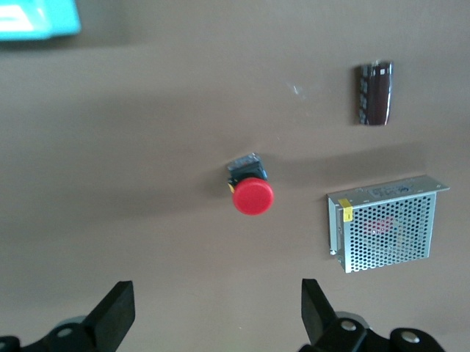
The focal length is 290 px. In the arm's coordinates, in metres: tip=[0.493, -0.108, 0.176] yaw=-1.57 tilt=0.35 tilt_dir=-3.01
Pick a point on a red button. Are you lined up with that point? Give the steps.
Red button: at (253, 194)
Where the gripper would land: (219, 167)
Error right in the image ≈ 0.031 m
Error up in the image ≈ 0.002 m
Image right, in the arm's axes = (cos(yaw), sin(yaw)) = (cos(-1.57), sin(-1.57)) = (0.001, -1.000)
Image up, in the arm's axes = (-sin(yaw), cos(yaw)) = (1.000, 0.001)
Move = error right · image right + error up · image up = 0.031 · (0.001, -1.000) + 0.002 · (1.000, 0.001) = (0.002, -0.031) m
Target = tip + move = (0.493, -0.108) + (0.002, -0.031) = (0.495, -0.139) m
Distance to move = √(0.002² + (-0.031)²) = 0.031 m
Lined up (within 0.02 m)? 0.031 ≥ 0.02, so no
